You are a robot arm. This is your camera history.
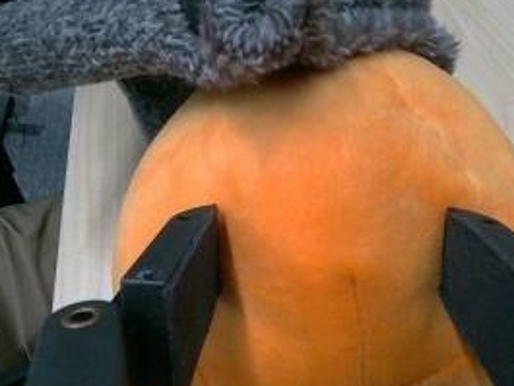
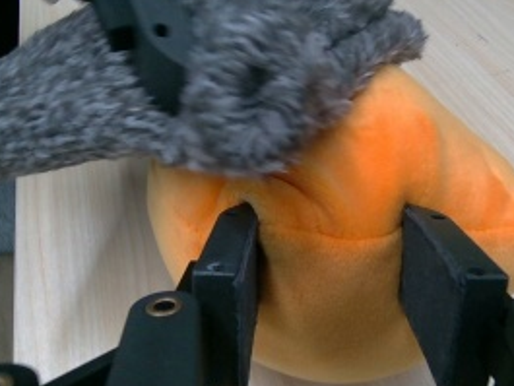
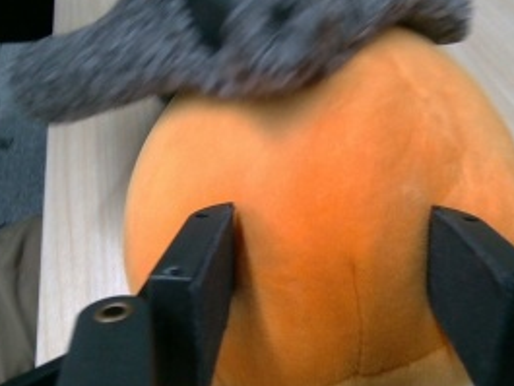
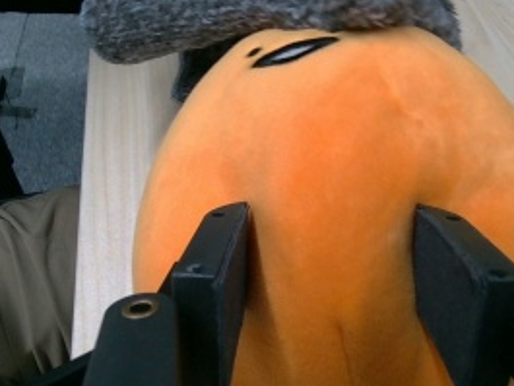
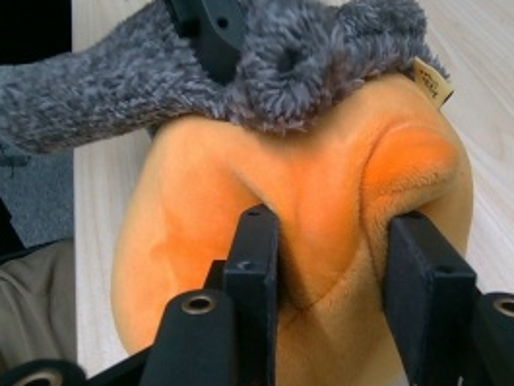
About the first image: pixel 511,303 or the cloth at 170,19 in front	pixel 511,303
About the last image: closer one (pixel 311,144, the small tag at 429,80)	pixel 311,144
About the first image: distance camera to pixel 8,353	27.3 cm
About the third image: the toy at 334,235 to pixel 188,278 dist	3.4 cm
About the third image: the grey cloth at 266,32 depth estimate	10.0 cm
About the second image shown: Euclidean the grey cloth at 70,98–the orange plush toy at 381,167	7.3 cm
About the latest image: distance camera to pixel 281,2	10.5 cm
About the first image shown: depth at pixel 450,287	8.6 cm
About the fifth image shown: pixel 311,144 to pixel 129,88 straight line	6.1 cm
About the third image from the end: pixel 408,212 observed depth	8.9 cm
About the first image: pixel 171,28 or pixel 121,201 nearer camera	pixel 171,28
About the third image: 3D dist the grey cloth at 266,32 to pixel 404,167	4.5 cm
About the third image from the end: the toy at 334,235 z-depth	8.8 cm
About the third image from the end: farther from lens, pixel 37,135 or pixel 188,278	pixel 37,135
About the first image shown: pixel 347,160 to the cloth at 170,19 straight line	6.1 cm
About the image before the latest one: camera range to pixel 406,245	9.0 cm
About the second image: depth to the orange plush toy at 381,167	8.8 cm
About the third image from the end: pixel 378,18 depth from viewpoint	10.6 cm
